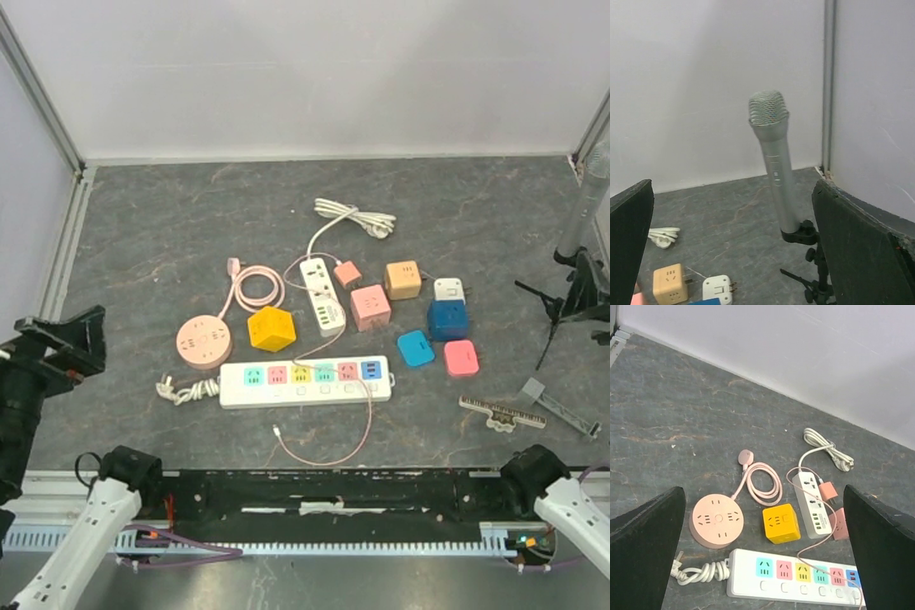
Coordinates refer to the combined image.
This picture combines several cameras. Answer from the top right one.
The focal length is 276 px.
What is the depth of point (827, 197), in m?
0.12
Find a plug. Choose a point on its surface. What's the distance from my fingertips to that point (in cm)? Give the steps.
Where the fingertips would meet: pixel (732, 184), depth: about 15.0 cm
Plug: pixel (717, 287), depth: about 54.9 cm
Ahead = object depth - fingertip depth = 54.9 - 15.0 = 39.9 cm
Right of the fingertips: about -3.5 cm
Down from the fingertips: about 25.2 cm
Straight-line distance = sqrt(ahead^2 + right^2 + down^2) = sqrt(39.9^2 + (-3.5)^2 + 25.2^2) = 47.3 cm
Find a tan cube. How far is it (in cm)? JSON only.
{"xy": [670, 283], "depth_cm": 52.7}
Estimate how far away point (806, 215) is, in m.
0.69
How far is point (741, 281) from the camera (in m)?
0.57
